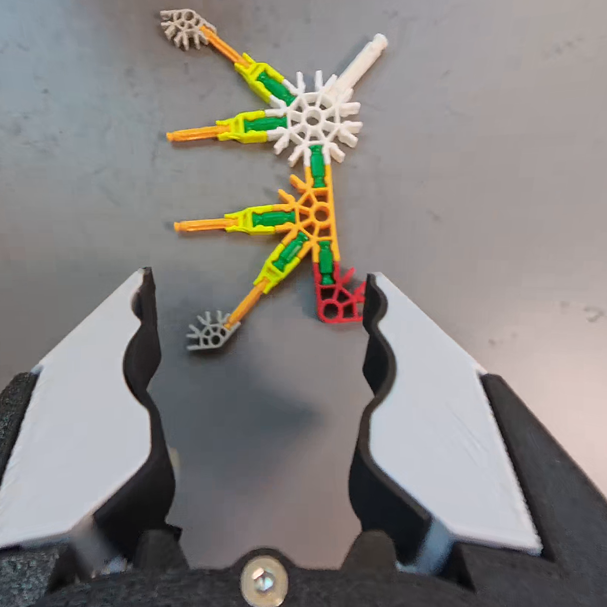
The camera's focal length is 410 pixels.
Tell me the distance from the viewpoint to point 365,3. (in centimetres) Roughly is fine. Approx. 18 centimetres
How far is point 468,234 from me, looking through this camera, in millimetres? Approx. 176 millimetres
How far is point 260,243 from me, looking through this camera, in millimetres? Approx. 168 millimetres
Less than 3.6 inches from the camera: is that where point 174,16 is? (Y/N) N
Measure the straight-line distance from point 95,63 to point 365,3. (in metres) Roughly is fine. Approx. 0.11 metres
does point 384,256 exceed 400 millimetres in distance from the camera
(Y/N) N
